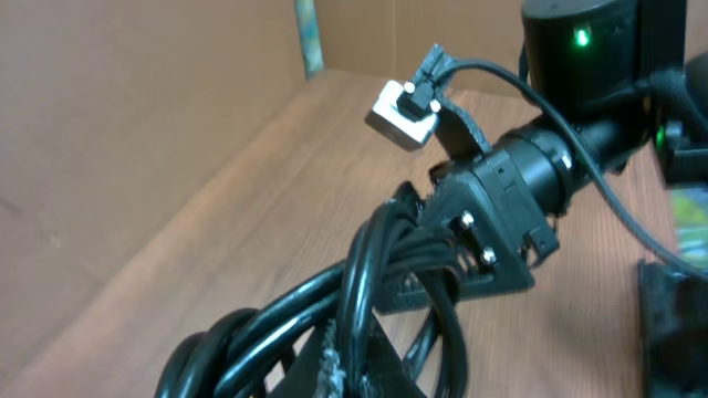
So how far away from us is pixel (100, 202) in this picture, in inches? Around 21.4 in
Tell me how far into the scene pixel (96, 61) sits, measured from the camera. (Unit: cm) Around 49.0 cm
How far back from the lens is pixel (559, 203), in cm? Around 21.8 cm
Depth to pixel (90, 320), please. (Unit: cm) Around 53.3 cm
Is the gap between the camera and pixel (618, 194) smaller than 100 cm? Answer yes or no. Yes
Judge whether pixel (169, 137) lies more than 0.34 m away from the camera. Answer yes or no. Yes
